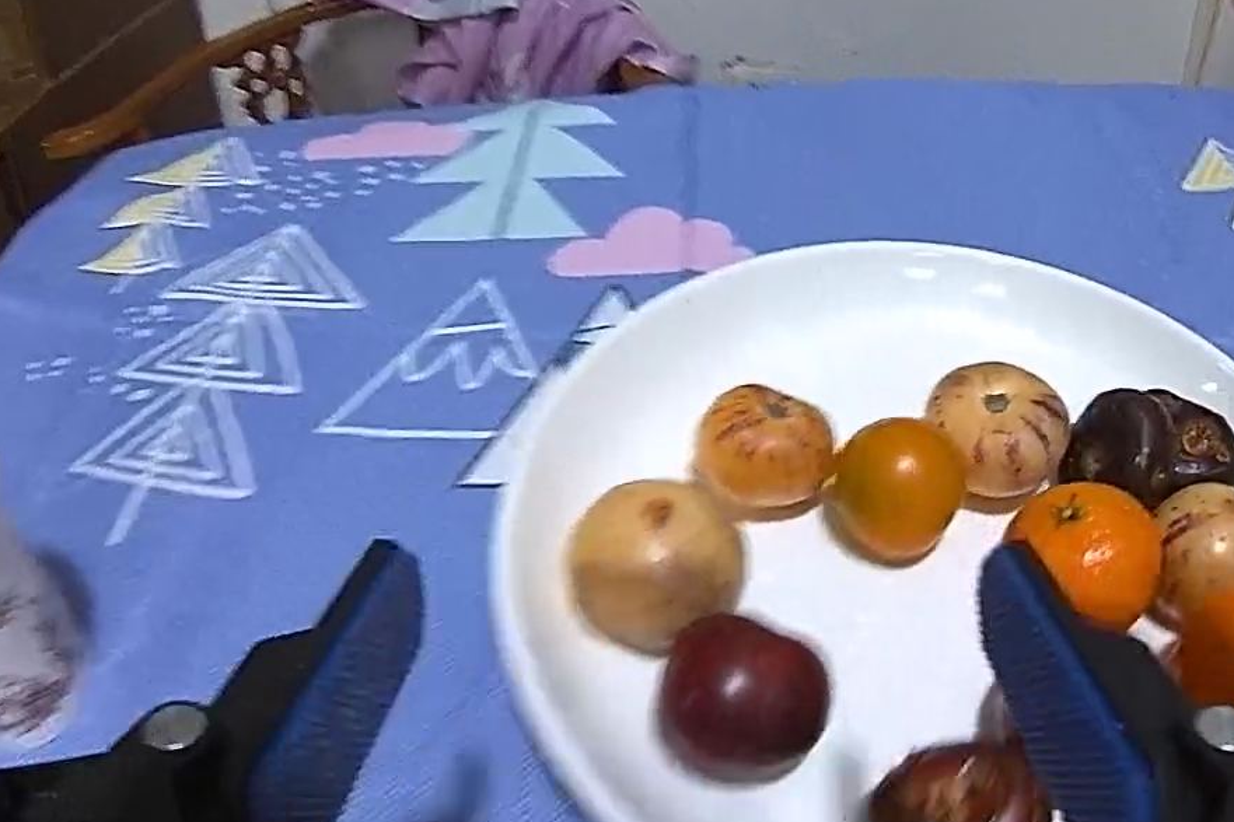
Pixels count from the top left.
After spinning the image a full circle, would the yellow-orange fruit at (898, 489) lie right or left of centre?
right
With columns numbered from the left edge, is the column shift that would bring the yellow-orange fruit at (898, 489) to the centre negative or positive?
negative
